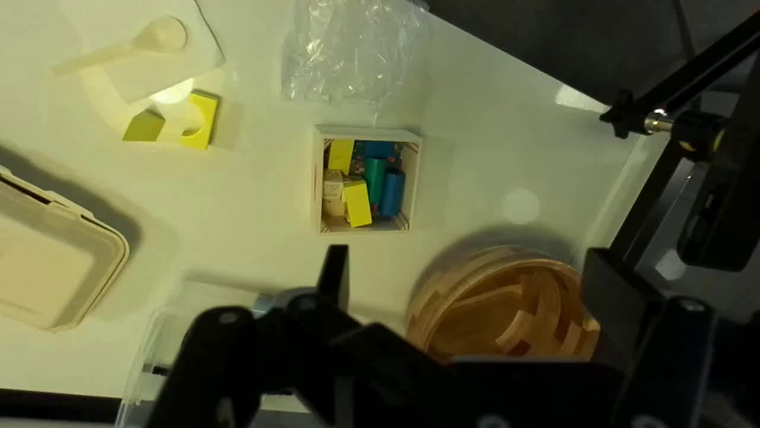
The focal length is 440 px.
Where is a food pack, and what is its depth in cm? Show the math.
Location: (48, 262)
Edges: (11, 318), (70, 200)
Apparent size = √((70 - 11)² + (318 - 200)²) = 132 px
Actual size ≈ 14.2 cm
Distance = focal length · actual size / apparent size = 440 · 14.2 / 132 = 47.3 cm
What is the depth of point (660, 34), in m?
1.456
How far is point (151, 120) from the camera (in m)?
0.514
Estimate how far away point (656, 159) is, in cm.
78.4
